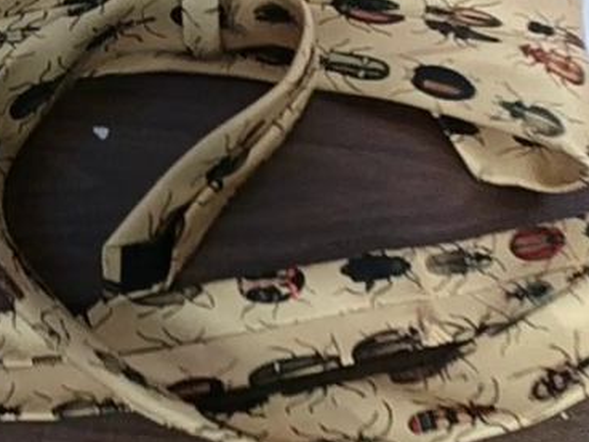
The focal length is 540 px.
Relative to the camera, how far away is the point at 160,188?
156 millimetres

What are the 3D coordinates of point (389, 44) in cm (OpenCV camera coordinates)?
(3.5, -6.4, 18.8)

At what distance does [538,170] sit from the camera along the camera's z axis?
192mm

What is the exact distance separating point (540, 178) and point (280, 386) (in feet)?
0.401

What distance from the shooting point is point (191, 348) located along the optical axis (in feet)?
0.568

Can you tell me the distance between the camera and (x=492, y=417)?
6.04 inches

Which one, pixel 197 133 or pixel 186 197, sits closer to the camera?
pixel 186 197

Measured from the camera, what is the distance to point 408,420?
0.157m

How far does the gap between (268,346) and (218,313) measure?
0.78 inches

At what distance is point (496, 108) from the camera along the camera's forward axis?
0.178m

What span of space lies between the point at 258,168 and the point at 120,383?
3.56 inches

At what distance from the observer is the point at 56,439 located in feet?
0.543

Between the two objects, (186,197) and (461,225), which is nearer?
(186,197)

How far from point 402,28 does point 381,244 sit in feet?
0.259

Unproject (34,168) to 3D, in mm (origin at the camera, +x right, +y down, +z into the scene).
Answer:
(-98, -20, 187)

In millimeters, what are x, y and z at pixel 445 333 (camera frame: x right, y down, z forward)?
(52, 38, 176)

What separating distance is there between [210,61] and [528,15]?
12.0cm

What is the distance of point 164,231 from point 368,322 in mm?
73

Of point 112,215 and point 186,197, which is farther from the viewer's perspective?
point 112,215

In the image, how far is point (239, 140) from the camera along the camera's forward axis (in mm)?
163

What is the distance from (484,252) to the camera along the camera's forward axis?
18.6 cm
